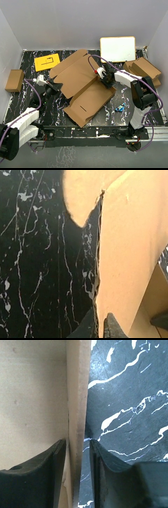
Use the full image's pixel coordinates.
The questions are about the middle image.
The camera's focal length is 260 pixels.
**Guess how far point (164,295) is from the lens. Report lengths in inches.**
Roughly 16.8 in

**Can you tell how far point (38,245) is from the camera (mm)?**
Roughly 314 mm

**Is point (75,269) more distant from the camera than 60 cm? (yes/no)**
No

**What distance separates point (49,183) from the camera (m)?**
Roughly 0.361 m

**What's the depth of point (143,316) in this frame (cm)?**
Roughly 43.8 cm

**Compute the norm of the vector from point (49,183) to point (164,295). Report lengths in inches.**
Roughly 9.8 in

